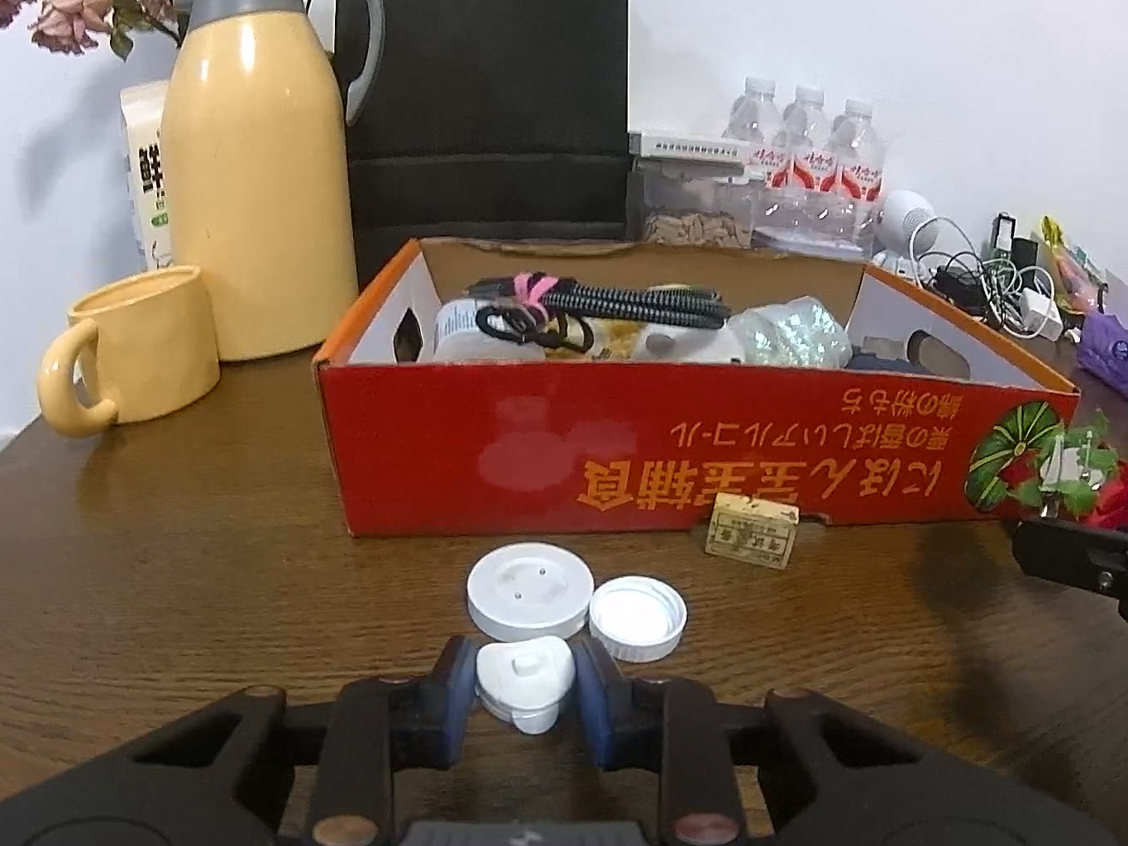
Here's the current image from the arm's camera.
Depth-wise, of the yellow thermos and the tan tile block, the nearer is the tan tile block.
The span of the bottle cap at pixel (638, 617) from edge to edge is 3 cm.
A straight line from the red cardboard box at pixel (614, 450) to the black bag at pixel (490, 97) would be 41 cm long.
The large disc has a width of 4 cm.
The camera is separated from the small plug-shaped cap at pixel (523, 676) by 16 cm.
